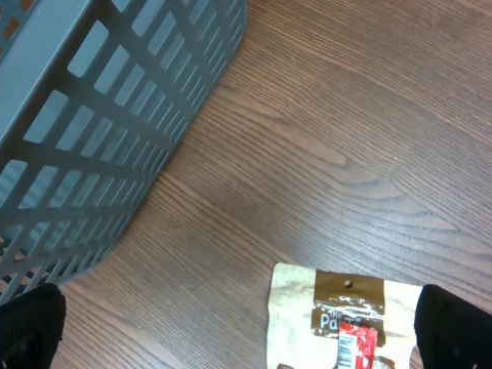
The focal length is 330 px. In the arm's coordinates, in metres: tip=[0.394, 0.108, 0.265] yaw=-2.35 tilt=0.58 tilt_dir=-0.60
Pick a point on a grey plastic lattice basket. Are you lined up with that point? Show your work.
Grey plastic lattice basket: pixel (60, 86)
Spot straight below the gripper: (262, 243)
Error right in the image ≈ -0.080 m
Error up in the image ≈ 0.080 m
Image right, in the arm's axes = (cos(yaw), sin(yaw)) = (cos(-2.35), sin(-2.35)) = (-0.703, -0.711)
Image up, in the arm's axes = (-sin(yaw), cos(yaw)) = (0.711, -0.703)
Move = error right × image right + error up × image up = -0.080 × (-0.703, -0.711) + 0.080 × (0.711, -0.703) = (0.113, 0.001) m
Goal = tip + move = (0.394, 0.108) + (0.113, 0.001) = (0.507, 0.109) m
Distance to move = √(0.113² + 0.001²) = 0.113 m
Lined up (within 0.02 m)? 0.113 ≥ 0.02, so no
